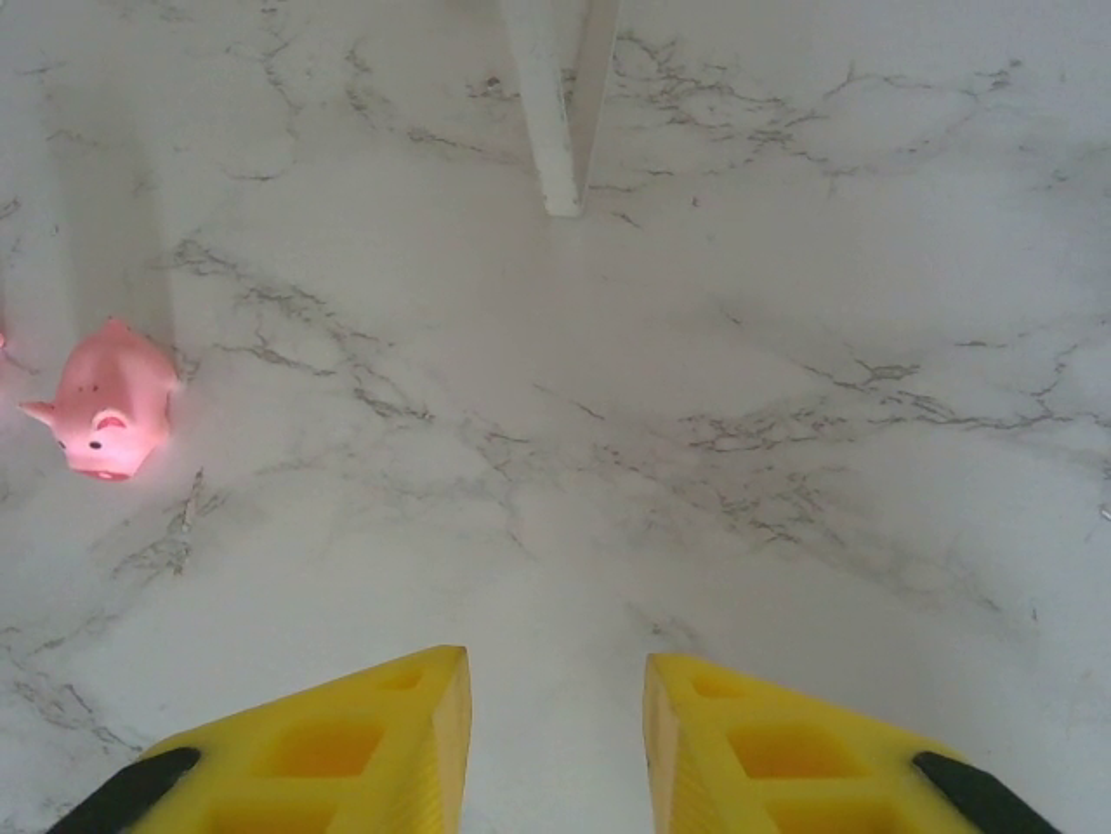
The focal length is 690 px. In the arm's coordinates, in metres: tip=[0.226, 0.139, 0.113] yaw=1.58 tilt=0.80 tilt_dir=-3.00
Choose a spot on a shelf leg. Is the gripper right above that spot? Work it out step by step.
Shelf leg: at (559, 105)
Where the gripper would land: (608, 685)
Offset right in the image ≈ -0.007 m
Offset up in the image ≈ 0.147 m
Image right, in the arm's axes = (cos(yaw), sin(yaw)) = (cos(1.58), sin(1.58)) = (-0.009, 1.000)
Image up, in the arm's axes = (-sin(yaw), cos(yaw)) = (-1.000, -0.009)
Move = offset right * image right + offset up * image up = -0.007 * (-0.009, 1.000) + 0.147 * (-1.000, -0.009) = (-0.147, -0.008) m
Goal = tip + move = (0.226, 0.139) + (-0.147, -0.008) = (0.079, 0.131) m
Length of the move = sqrt((-0.147)^2 + (-0.008)^2) = 0.147 m
Lined up (within 0.02 m)? 0.147 >= 0.02, so no
